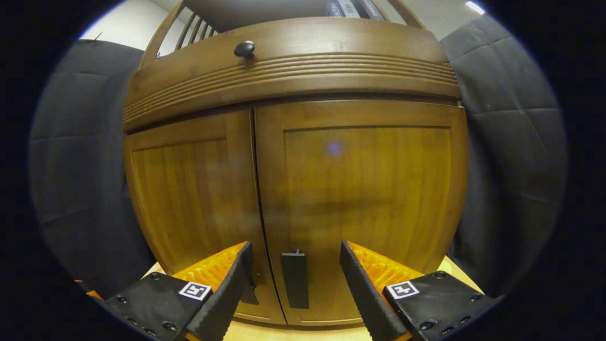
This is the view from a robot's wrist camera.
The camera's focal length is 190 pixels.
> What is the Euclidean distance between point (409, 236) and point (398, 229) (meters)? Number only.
0.03
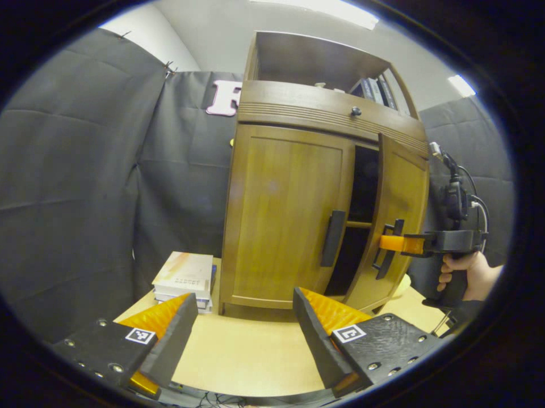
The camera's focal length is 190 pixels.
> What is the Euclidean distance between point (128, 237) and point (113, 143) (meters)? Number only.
0.18
